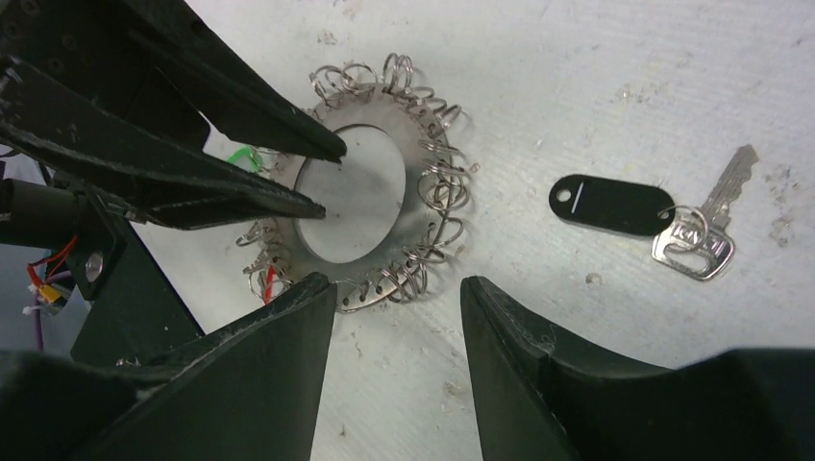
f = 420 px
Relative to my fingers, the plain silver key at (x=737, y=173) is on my right.
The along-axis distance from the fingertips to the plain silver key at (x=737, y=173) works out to thirty-three millimetres.
